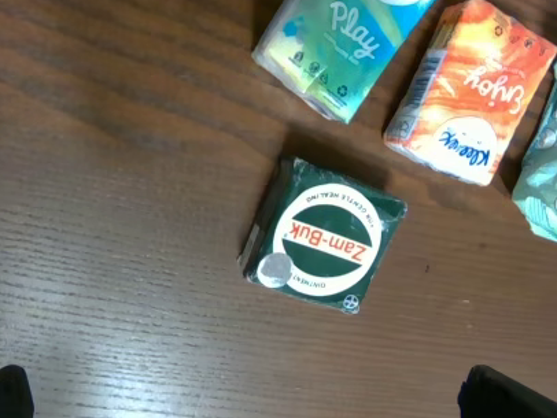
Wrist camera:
Input: If the green pack at pixel [328, 219] slides right in the image, does the sideways gap between it and the orange pack at pixel [487, 60] get smaller? Format: JSON
Output: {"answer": "yes"}
Input: If the image were displayed upside down on a monitor, which of the green pack at pixel [328, 219] or the orange pack at pixel [487, 60] would a viewer see further up the screen? Format: JSON
Output: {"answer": "the green pack"}
Input: Turn the image a quarter turn anticlockwise: which of the green pack at pixel [328, 219] or the orange pack at pixel [487, 60] is then nearer the left-hand edge? Format: JSON
Output: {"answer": "the orange pack"}
Input: If you had to point to where the orange pack at pixel [487, 60] isn't, would you point right or left of centre? Format: JSON
Output: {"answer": "left"}
